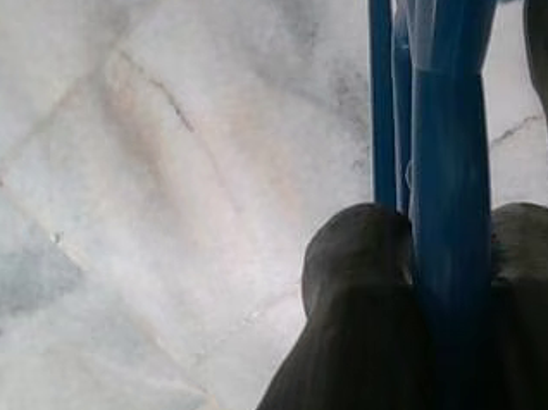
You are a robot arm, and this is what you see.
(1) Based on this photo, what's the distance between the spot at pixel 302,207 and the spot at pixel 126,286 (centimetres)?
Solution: Roughly 20.1 centimetres in a straight line.
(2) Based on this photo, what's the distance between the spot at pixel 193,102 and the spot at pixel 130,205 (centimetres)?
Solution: Roughly 12.0 centimetres in a straight line.
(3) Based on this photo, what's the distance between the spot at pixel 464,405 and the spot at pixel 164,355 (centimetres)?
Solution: Roughly 68.4 centimetres in a straight line.
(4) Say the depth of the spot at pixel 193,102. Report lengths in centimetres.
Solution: Looks like 63.8 centimetres.
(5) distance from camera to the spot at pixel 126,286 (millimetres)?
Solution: Somewhere near 717 millimetres.
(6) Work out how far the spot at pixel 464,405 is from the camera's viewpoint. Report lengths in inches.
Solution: 2.8 inches from the camera.
